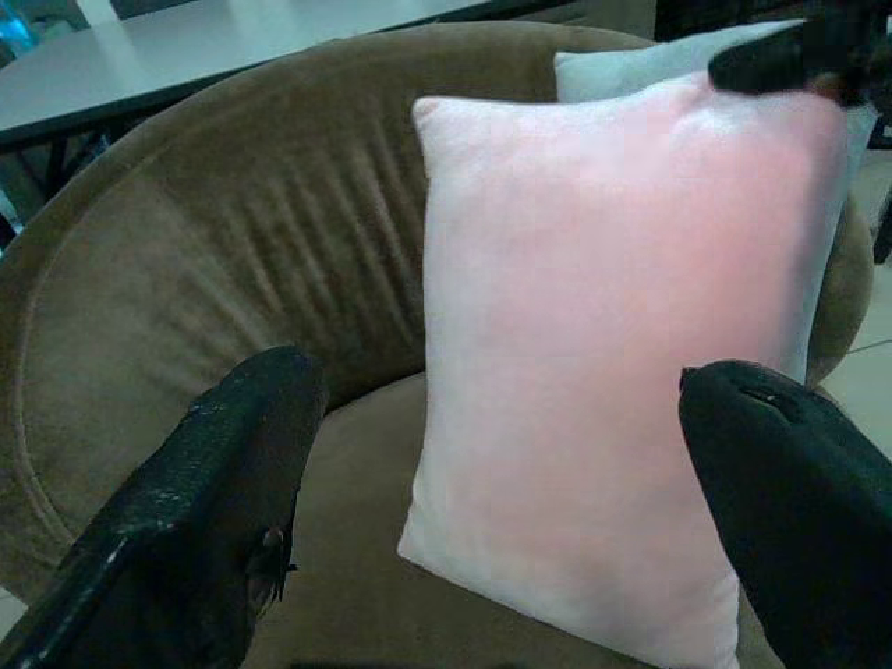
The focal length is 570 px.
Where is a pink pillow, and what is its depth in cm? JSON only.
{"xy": [613, 350], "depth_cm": 30.9}
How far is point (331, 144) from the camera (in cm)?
63.9
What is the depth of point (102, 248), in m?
0.554
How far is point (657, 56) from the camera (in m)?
0.496
